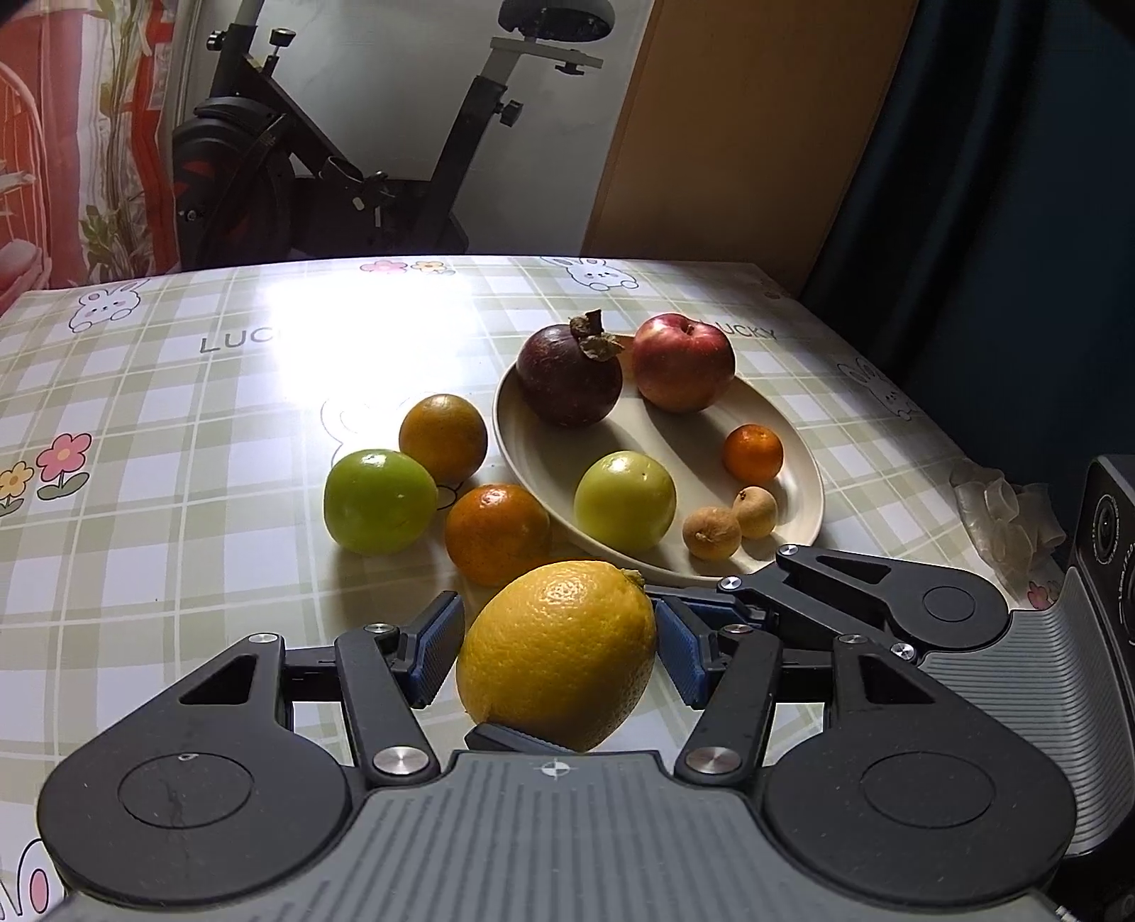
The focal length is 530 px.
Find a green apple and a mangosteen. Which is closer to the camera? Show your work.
Green apple: pixel (380, 501), depth: about 19.9 cm
Mangosteen: pixel (568, 376), depth: about 27.0 cm
Comparison: 19.9 < 27.0
Answer: green apple
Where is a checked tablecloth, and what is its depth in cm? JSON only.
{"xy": [178, 426], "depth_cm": 24.4}
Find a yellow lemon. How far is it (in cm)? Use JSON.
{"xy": [557, 653], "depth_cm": 12.2}
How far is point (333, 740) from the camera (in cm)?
16.3
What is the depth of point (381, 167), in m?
1.123
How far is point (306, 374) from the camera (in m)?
0.296
